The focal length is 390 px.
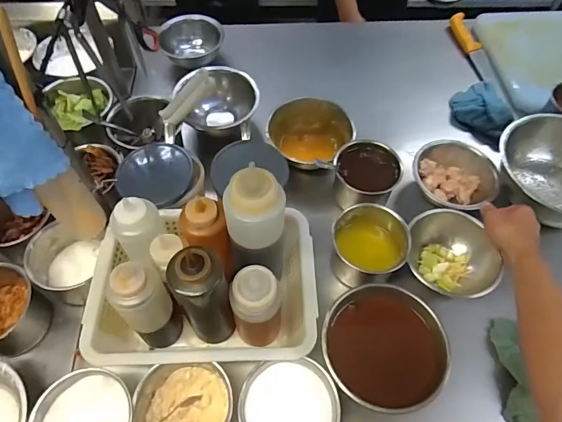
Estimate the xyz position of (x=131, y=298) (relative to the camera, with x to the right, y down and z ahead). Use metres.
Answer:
(-0.176, 0.102, 0.461)

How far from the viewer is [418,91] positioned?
1.035 meters

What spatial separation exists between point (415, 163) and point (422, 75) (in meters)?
0.425

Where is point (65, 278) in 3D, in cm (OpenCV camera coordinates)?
(-33.8, 10.6, 61.7)

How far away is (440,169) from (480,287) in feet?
0.798

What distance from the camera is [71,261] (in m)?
0.639

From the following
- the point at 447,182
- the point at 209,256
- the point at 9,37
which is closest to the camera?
the point at 9,37

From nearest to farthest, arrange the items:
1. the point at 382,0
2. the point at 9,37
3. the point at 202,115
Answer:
the point at 9,37 → the point at 202,115 → the point at 382,0

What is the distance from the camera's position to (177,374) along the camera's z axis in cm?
55.0

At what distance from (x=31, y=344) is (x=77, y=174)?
0.279 meters

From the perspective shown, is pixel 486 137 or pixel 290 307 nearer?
pixel 290 307

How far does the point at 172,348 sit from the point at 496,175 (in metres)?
0.634

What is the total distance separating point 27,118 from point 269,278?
0.320 m

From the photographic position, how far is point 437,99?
1.003 m

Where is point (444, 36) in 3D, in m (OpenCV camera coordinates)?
(0.424, -0.452, 1.019)

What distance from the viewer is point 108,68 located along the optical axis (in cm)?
69.4

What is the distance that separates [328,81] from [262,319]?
84.6 cm

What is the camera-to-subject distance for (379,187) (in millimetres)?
689

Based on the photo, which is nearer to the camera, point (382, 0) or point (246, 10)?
point (382, 0)

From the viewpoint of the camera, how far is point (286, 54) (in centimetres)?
115.7

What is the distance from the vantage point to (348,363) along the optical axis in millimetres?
601

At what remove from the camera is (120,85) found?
2.362 feet

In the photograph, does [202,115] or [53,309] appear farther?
[202,115]
